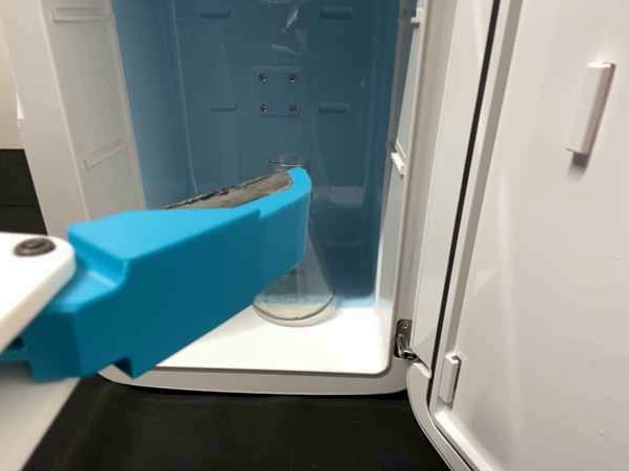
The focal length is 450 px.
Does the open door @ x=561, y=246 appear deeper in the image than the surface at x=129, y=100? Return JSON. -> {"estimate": false}
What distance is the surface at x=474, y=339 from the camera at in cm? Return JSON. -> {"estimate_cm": 27.1}
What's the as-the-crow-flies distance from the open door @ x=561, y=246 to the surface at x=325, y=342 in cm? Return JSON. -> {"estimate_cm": 22.4}
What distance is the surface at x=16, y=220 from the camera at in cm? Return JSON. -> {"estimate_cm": 68.4}
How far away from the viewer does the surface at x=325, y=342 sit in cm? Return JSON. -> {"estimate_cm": 38.9}
